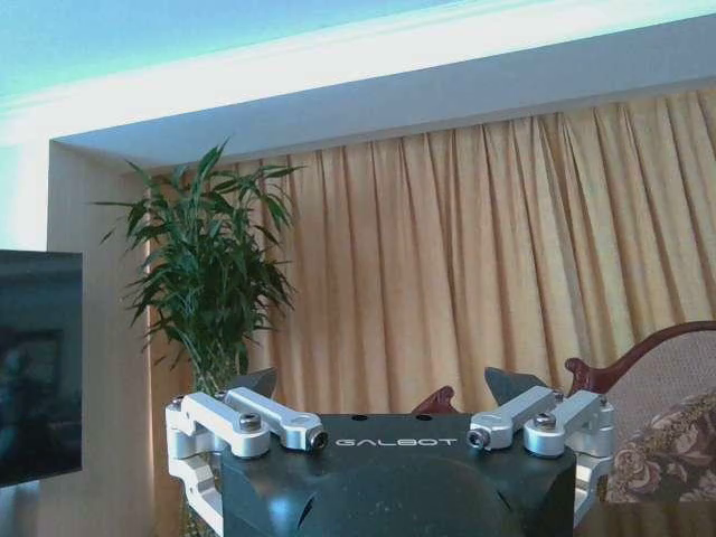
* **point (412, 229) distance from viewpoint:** 264.3 cm
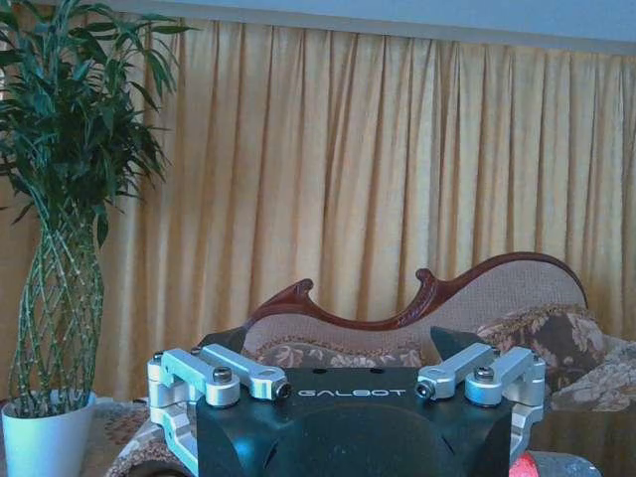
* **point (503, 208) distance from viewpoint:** 245.4 cm
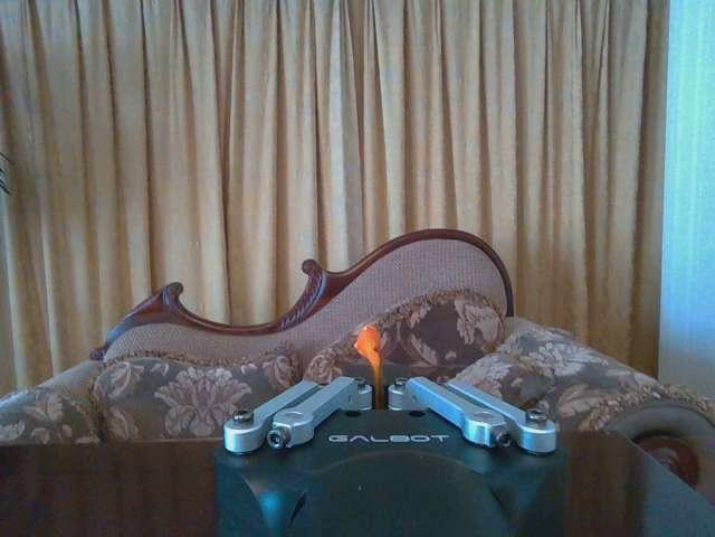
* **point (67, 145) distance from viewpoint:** 222.4 cm
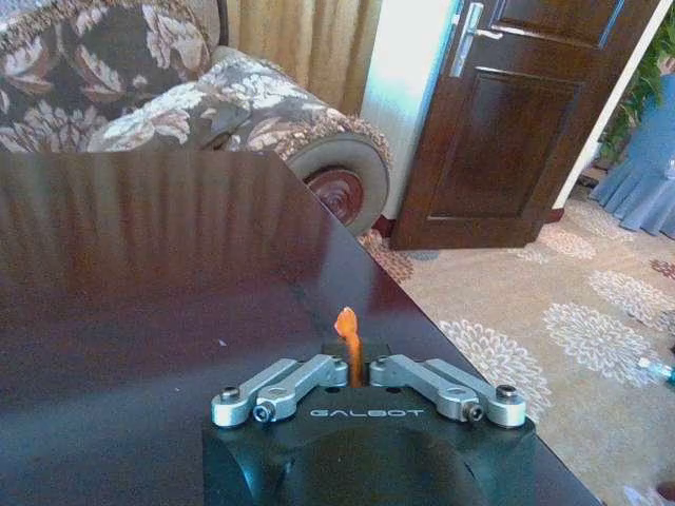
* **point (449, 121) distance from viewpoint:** 161.9 cm
